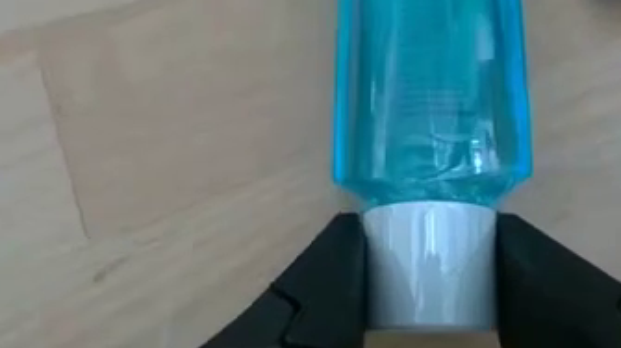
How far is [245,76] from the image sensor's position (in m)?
0.134

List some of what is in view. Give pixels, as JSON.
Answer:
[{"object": "small clear-blue bottle", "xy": [429, 34]}]

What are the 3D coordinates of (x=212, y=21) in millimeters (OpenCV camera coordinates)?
(-22, -35, 138)

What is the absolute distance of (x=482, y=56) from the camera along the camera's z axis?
0.101 metres

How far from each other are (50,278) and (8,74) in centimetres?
4.8

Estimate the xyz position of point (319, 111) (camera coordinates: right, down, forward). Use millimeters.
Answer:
(2, -13, 130)

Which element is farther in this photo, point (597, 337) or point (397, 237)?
point (397, 237)

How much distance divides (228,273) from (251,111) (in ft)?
0.112

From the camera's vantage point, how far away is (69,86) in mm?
139

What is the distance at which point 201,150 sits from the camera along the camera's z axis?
131 millimetres

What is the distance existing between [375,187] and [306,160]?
0.098ft

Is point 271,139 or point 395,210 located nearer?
point 395,210

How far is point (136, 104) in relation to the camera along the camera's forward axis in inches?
5.34

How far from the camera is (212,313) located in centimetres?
12.3

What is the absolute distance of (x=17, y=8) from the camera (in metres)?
0.145

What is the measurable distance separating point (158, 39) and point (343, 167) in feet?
0.196

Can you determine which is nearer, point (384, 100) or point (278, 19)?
point (384, 100)

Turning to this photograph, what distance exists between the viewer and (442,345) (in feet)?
0.380
